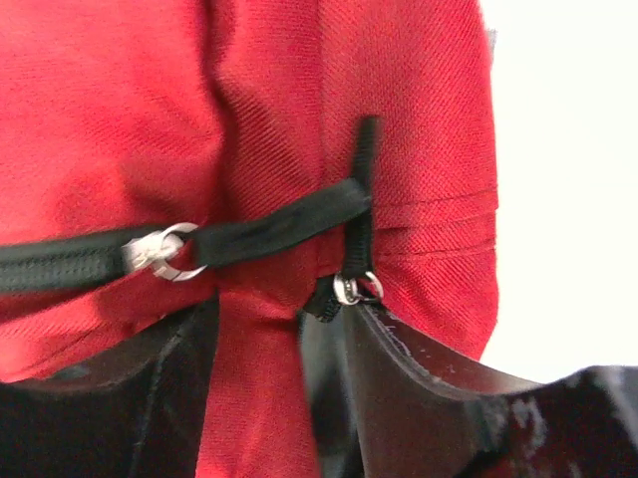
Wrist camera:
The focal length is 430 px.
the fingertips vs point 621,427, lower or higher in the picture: higher
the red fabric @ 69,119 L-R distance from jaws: left by 6.1 cm
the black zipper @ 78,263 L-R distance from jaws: left by 5.3 cm
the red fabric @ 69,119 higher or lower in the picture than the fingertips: higher
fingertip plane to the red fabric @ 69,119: 2.5 cm
